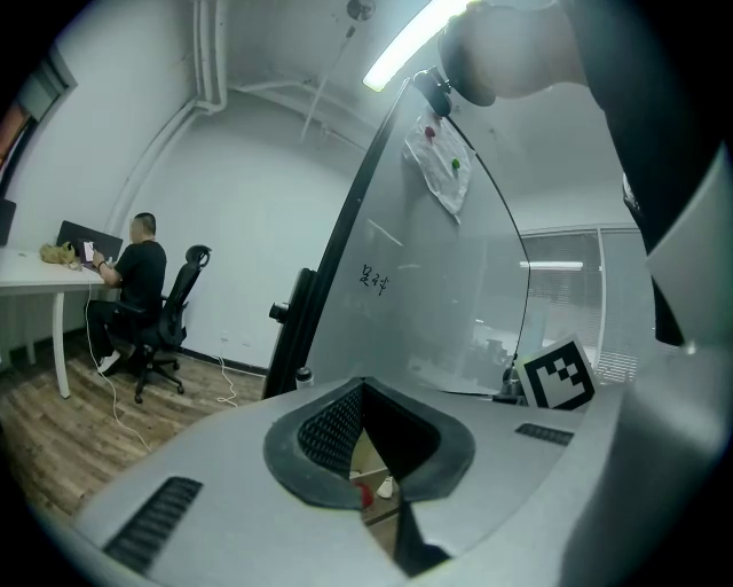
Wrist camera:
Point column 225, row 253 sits 1561 millimeters from the camera.
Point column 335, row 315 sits 219 millimeters from the camera.
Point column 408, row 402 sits 74 millimeters from the camera.
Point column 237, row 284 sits 1664 millimeters from the camera.
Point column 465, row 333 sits 406 millimeters from the camera.
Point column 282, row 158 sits 1731 millimeters from the camera.
